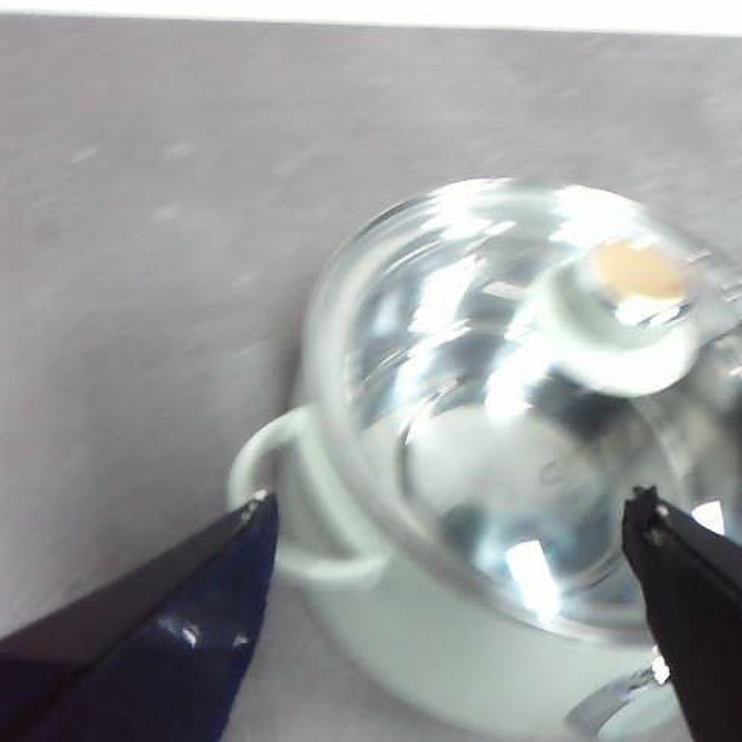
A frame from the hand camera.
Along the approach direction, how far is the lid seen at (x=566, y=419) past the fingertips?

About 295 mm.

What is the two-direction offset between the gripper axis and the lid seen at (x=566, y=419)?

Right by 72 mm and down by 114 mm.

